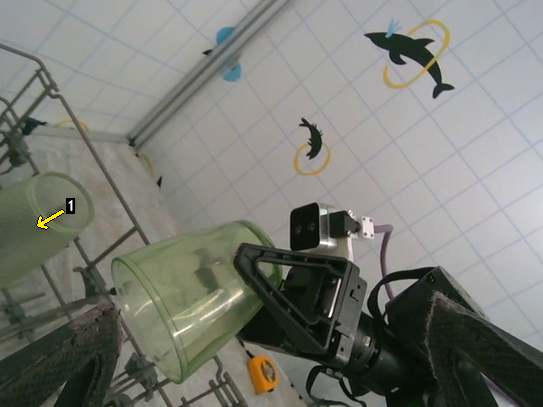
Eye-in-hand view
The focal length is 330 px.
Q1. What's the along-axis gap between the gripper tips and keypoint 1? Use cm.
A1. About 15.3 cm, forward only.

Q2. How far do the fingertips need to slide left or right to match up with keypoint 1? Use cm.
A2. Roughly 18.6 cm to the left.

